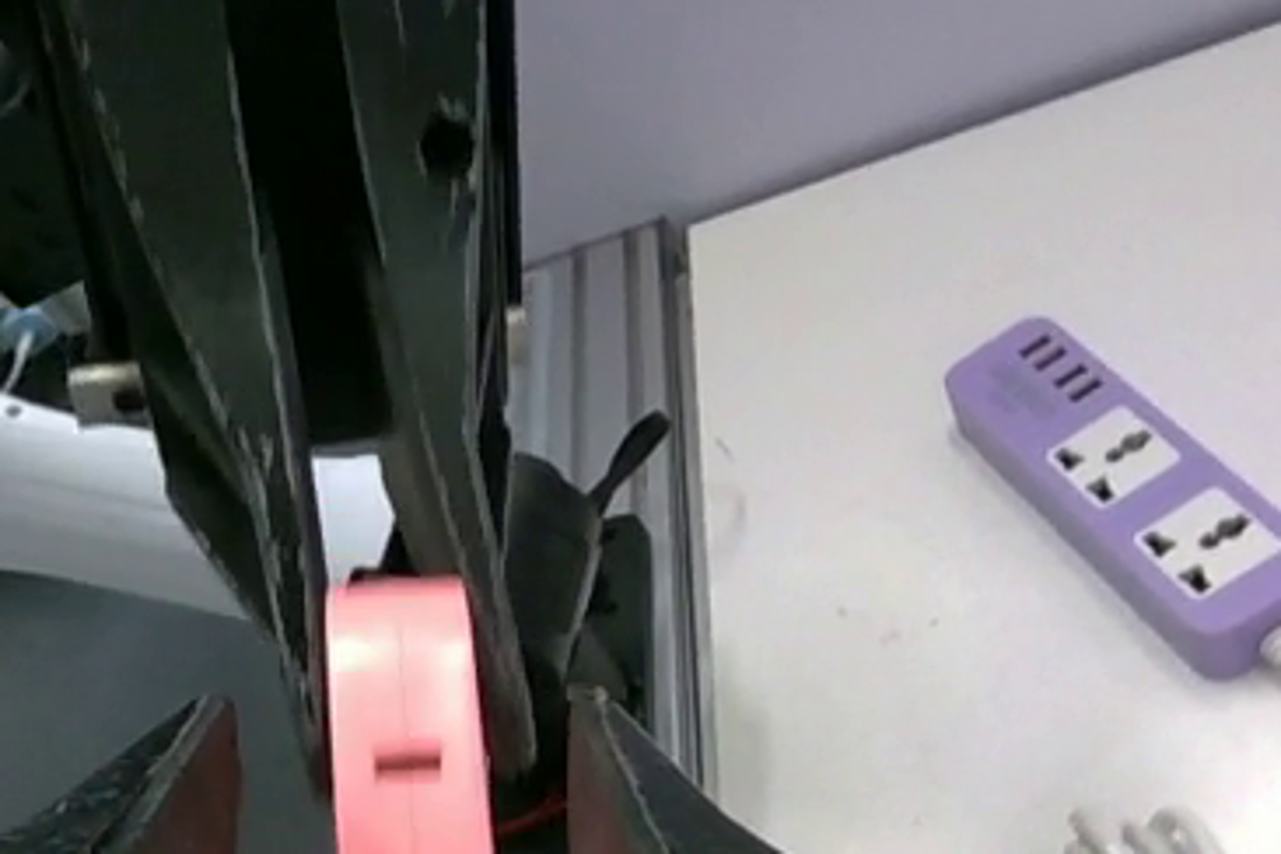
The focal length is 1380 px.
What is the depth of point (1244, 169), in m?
0.57
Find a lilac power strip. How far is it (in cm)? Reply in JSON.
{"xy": [1216, 568], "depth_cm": 45.2}
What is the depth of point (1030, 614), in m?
0.51
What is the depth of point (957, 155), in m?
0.66
